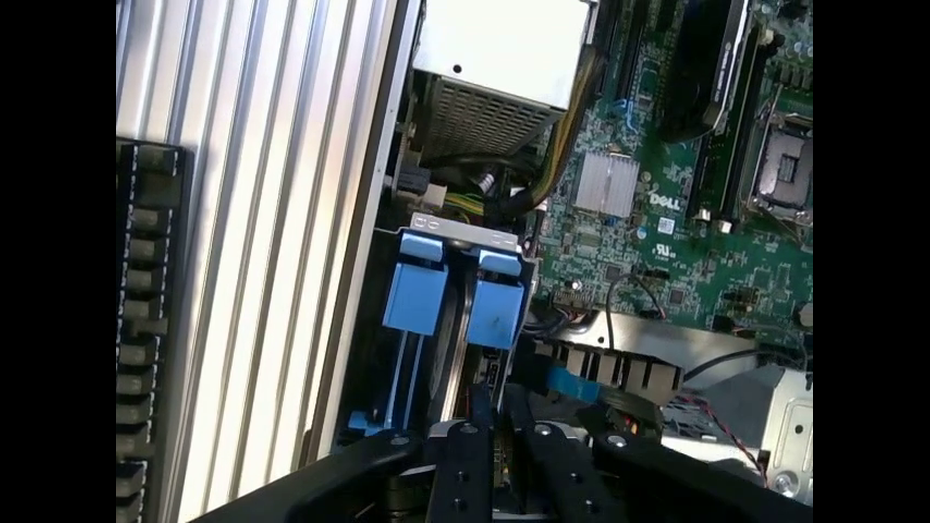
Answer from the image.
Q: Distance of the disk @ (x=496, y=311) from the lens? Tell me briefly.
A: The disk @ (x=496, y=311) lies at roughly 17.8 cm from the camera.
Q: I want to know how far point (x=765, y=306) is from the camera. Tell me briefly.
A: Looking through the camera, point (x=765, y=306) is about 35.6 cm away.
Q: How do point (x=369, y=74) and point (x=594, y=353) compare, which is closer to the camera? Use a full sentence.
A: In this photo, of point (x=369, y=74) and point (x=594, y=353), the one closer to the camera is point (x=594, y=353).
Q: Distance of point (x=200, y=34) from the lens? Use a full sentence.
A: Judging by eye, point (x=200, y=34) is 29.8 cm from the camera.
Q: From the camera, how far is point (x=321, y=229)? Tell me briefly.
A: The camera depth at point (x=321, y=229) is 32.0 cm.
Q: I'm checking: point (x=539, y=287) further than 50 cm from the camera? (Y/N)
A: N
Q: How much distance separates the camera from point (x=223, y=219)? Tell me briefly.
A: The z-distance from the camera to point (x=223, y=219) is 30.9 cm.
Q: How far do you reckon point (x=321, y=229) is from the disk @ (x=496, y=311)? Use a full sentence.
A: A straight line from point (x=321, y=229) to the disk @ (x=496, y=311) would be 19.2 cm long.
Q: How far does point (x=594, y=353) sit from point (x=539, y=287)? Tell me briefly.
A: As the crow flies, point (x=539, y=287) to point (x=594, y=353) is 8.1 cm.
